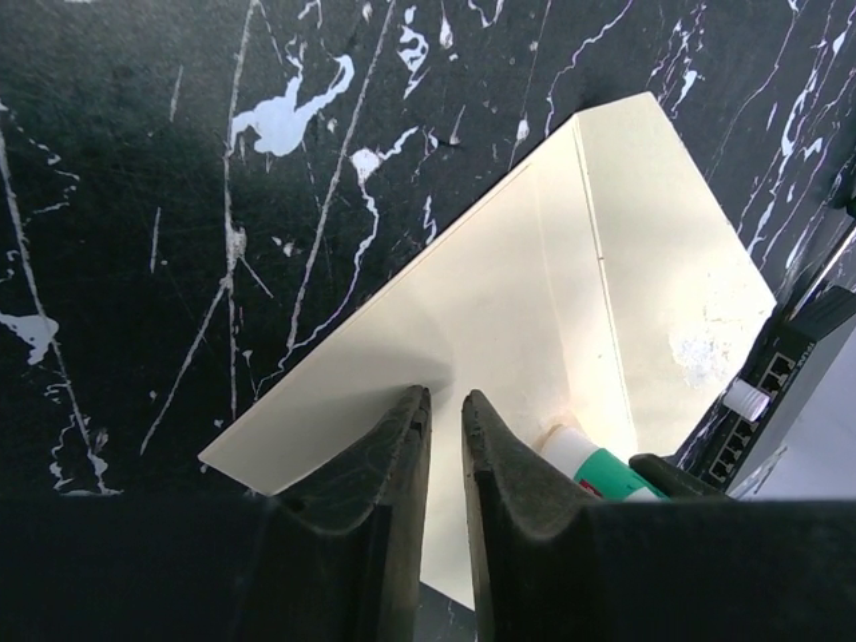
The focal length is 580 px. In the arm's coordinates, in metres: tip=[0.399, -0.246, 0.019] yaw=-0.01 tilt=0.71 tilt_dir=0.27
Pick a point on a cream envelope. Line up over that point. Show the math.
Cream envelope: pixel (523, 308)
Where the gripper would land: (435, 389)
Gap right in the image ≈ 0.030 m
Gap up in the image ≈ 0.011 m
Image right, in the arm's axes = (cos(yaw), sin(yaw)) = (cos(-0.01), sin(-0.01)) = (1.000, -0.010)
Image up, in the arm's axes = (-sin(yaw), cos(yaw)) = (0.010, 1.000)
Move = gap right × image right + gap up × image up = 0.030 × (1.000, -0.010) + 0.011 × (0.010, 1.000) = (0.030, 0.011) m
New position = tip + move = (0.399, -0.246) + (0.030, 0.011) = (0.429, -0.235) m
Distance to move = √(0.030² + 0.011²) = 0.032 m
Lined up to begin with (within 0.02 m)? 0.032 ≥ 0.02, so no
